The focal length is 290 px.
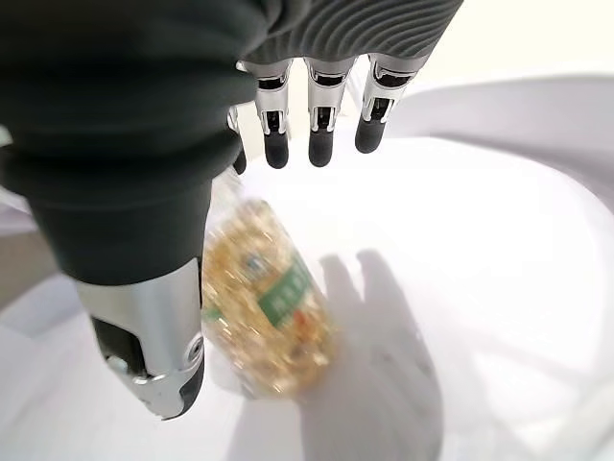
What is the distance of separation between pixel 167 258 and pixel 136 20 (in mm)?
36

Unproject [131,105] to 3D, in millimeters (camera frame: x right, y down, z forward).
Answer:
(-23, -17, 39)

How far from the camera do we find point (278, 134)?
0.14m

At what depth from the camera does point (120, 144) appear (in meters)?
0.04

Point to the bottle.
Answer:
[268, 306]

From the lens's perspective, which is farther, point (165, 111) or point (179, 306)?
point (179, 306)

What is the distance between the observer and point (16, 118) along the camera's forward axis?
39mm

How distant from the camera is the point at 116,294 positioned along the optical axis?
55mm

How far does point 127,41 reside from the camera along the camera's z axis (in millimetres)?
37

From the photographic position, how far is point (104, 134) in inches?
1.60

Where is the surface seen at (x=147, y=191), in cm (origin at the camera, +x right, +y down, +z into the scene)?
(-2.4, -0.6, 4.5)

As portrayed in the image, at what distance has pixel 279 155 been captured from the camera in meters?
0.15

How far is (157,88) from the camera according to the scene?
4.0cm

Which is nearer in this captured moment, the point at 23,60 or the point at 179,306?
the point at 23,60

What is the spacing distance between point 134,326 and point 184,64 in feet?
0.16

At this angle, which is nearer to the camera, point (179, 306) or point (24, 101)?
point (24, 101)
